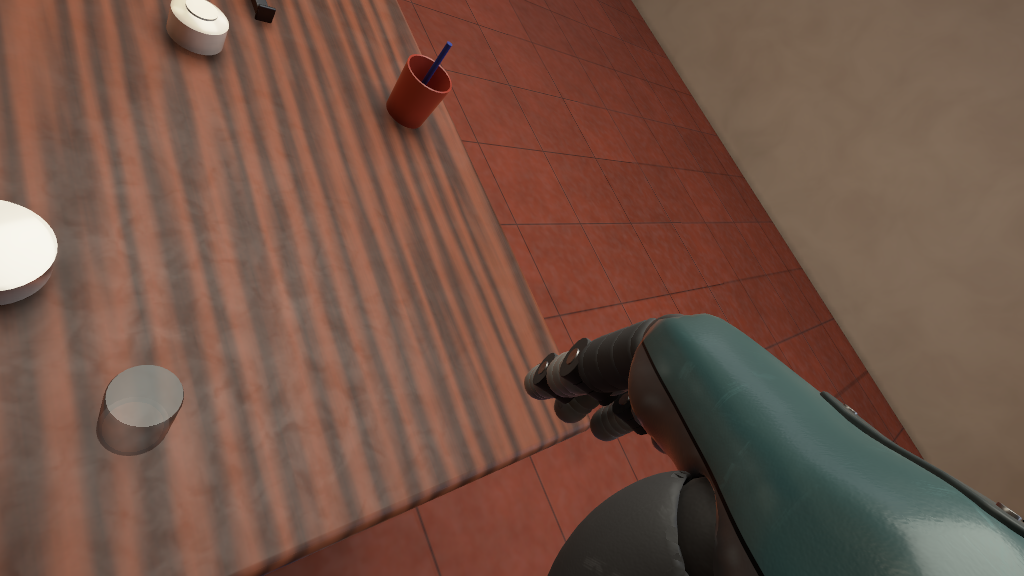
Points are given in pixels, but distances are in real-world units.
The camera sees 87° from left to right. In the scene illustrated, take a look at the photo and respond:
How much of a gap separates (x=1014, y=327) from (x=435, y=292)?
13.934ft

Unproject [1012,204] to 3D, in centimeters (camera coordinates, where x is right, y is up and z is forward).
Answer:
(317.6, 53.0, 341.0)

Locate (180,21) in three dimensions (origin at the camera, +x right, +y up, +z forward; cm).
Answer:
(-47.3, 38.0, 76.7)

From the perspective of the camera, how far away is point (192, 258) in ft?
2.15

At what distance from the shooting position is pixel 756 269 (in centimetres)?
374.0

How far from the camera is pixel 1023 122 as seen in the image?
131.53 inches

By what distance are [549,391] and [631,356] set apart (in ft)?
0.20

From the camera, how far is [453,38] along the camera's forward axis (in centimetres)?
281.6

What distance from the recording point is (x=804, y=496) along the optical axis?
0.242 ft

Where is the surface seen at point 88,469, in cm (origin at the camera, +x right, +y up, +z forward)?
(-39.4, -16.9, 50.0)

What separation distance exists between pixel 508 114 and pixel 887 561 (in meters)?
2.86

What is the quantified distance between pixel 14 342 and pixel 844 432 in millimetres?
680

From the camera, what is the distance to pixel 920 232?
375.5cm

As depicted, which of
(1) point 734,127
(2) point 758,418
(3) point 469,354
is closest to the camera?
(2) point 758,418

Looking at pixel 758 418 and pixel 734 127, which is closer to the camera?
pixel 758 418

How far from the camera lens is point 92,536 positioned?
0.48m

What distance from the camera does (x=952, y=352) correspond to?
12.104ft

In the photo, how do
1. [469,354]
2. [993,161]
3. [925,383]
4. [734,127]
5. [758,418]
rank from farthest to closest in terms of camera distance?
[734,127], [925,383], [993,161], [469,354], [758,418]

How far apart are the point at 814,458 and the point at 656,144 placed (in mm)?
3954

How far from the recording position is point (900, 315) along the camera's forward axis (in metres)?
3.88

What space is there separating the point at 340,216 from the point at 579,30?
12.131ft

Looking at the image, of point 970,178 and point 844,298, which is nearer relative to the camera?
point 970,178

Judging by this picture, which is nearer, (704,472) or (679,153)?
(704,472)
